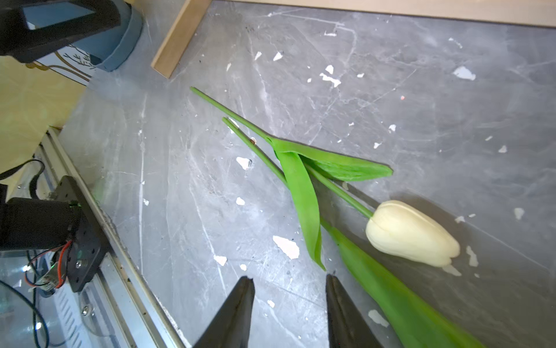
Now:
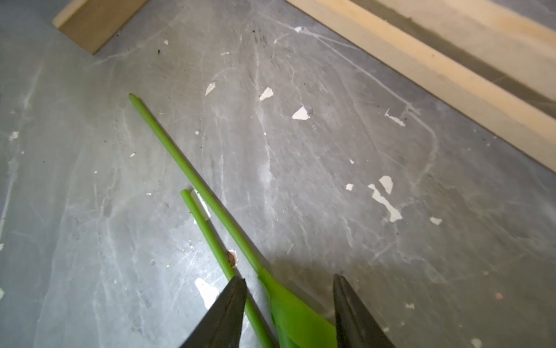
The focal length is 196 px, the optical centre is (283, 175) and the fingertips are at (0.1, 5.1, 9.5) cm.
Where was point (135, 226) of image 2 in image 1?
[203, 147]
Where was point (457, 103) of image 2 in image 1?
[365, 8]
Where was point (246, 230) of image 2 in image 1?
[258, 124]
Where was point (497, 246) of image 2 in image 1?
[399, 73]
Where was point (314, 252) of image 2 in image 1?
[295, 120]
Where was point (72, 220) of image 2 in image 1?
[173, 157]
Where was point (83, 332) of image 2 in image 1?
[187, 203]
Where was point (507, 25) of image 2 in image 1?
out of view
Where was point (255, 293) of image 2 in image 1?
[267, 152]
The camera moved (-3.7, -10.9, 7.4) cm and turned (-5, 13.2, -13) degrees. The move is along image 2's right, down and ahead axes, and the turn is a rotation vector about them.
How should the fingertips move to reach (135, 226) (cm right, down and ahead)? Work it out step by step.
Match in image 1: (203, 147)
Lens distortion: small
Corrected for the turn = (203, 147) rotated by (5, -13.2, 13) degrees = (154, 99)
Disparity in y = 99 − 226 = -127 px
Pixels from centre = 99 − 175 = -76 px
Depth = (focal length × move down − pixels from centre × move ahead) / disparity = (196 × (-10.9) − (-76) × 7.4) / (-127) = (-2136.4 − (-562.4)) / (-127) = -1574 / (-127) = 12.4 cm
Right of the camera = (x − centre x) × depth / focal length = (135 − 283) × 12.4 / 196 = -9.4 cm
Down from the camera = (y − centre y) × depth / focal length = (226 − 175) × 12.4 / 196 = 3.2 cm
From the fingertips = (right, down, depth) − fingertips = (-9.4, 3.2, 12.4) − (0.1, 5.1, 9.5) = (-9.5, -1.9, 2.9) cm
Is that point where the fingertips would close? no
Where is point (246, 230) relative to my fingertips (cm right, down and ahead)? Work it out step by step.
Match in image 1: (258, 124)
Lens distortion: small
Corrected for the turn = (258, 124) rotated by (5, -13.2, 13) degrees = (224, 92)
Disparity in y = 92 − 230 = -138 px
Pixels from centre = 92 − 175 = -83 px
Depth = (focal length × move down − pixels from centre × move ahead) / disparity = (196 × (-10.9) − (-83) × 7.4) / (-138) = (-2136.4 − (-614.2)) / (-138) = -1522.2 / (-138) = 11.0 cm
Right of the camera ≈ -2.1 cm
Down from the camera ≈ 2.9 cm
From the fingertips = (right, down, depth) − fingertips = (-2.1, 2.9, 11.0) − (0.1, 5.1, 9.5) = (-2.2, -2.2, 1.5) cm
Is that point where the fingertips would close? no
